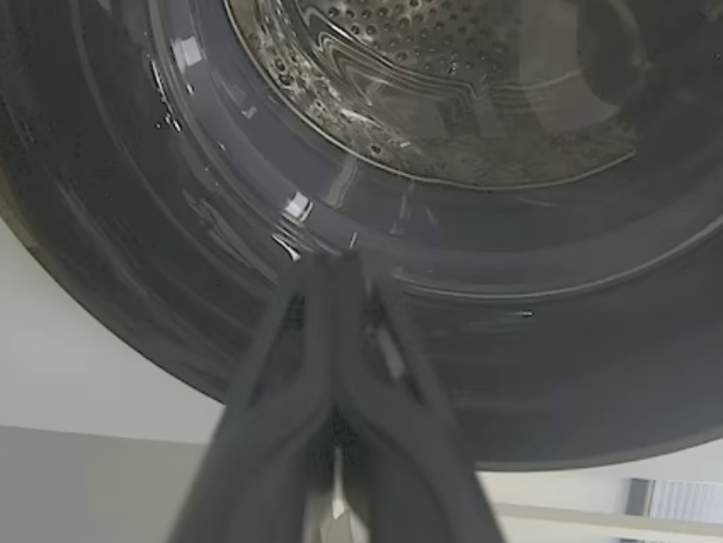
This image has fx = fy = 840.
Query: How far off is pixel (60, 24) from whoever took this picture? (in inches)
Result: 12.5
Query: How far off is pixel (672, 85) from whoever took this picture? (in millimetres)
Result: 357
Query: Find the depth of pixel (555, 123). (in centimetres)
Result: 38.5
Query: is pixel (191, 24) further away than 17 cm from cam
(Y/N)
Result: Y.
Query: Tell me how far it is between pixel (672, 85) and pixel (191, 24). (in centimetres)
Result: 21.3
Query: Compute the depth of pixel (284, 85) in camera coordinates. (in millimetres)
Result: 385
